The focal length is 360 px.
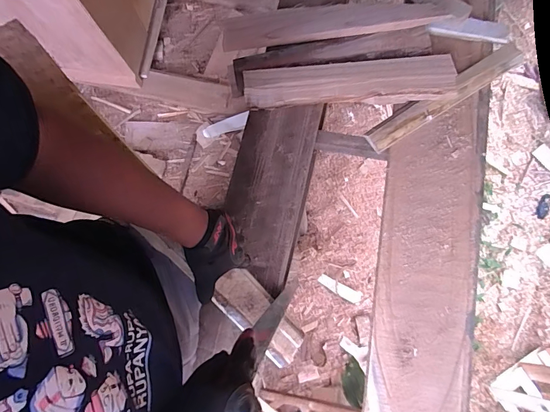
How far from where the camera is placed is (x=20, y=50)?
0.423 meters

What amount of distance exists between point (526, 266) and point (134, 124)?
207.8cm

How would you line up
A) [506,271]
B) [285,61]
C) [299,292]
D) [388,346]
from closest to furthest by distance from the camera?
1. [388,346]
2. [285,61]
3. [299,292]
4. [506,271]

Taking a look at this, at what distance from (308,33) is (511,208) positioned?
5.632 feet

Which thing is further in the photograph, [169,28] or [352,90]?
[169,28]

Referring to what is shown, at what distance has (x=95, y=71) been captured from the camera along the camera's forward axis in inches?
52.26

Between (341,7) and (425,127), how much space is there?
1.020ft

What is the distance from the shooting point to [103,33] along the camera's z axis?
44.65 inches

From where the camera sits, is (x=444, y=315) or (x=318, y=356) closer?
(x=444, y=315)

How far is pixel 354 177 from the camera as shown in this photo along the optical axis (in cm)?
143.8

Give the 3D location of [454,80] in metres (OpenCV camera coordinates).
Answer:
(0.357, -0.250, 0.711)

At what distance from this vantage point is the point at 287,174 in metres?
0.732

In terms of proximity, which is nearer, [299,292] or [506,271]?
[299,292]

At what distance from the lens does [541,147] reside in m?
1.931

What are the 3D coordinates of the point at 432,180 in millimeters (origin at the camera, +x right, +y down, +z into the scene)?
(313, -51, 713)

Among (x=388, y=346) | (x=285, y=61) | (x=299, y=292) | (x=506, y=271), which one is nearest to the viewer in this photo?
(x=388, y=346)

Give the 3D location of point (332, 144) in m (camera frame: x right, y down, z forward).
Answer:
(0.127, -0.137, 0.793)

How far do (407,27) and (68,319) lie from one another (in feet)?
2.485

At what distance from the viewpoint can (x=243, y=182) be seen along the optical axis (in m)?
0.743

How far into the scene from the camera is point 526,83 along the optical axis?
193.4 centimetres

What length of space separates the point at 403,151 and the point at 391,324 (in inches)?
13.33

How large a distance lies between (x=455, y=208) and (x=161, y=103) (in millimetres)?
1176

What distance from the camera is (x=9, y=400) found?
0.197 m
